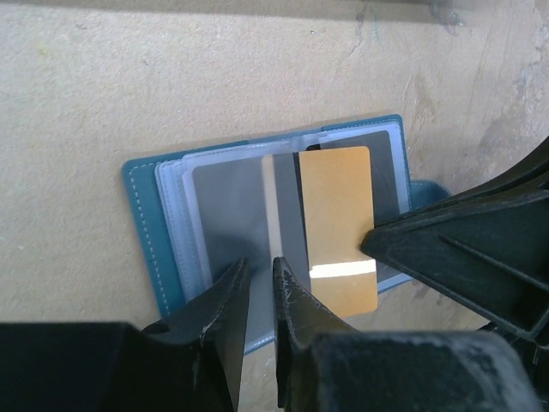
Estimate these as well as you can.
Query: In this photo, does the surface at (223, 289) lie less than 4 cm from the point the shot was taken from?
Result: No.
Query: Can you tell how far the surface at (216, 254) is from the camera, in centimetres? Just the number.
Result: 14.7
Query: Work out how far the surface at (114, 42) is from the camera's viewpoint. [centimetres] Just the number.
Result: 13.1
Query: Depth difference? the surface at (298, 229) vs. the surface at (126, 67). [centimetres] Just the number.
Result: 2.7
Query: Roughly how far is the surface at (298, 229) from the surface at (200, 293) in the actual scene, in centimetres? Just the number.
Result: 5.3
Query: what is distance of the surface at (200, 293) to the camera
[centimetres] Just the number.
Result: 14.5
